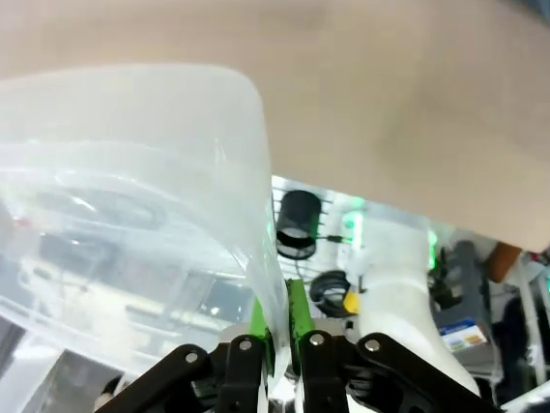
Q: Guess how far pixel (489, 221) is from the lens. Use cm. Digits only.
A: 41.3
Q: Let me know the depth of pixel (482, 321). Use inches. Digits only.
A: 53.5
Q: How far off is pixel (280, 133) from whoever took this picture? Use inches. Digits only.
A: 15.5
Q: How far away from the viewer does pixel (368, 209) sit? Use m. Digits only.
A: 0.592
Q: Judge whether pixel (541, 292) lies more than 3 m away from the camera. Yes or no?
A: no
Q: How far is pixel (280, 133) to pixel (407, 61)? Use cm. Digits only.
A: 16.2
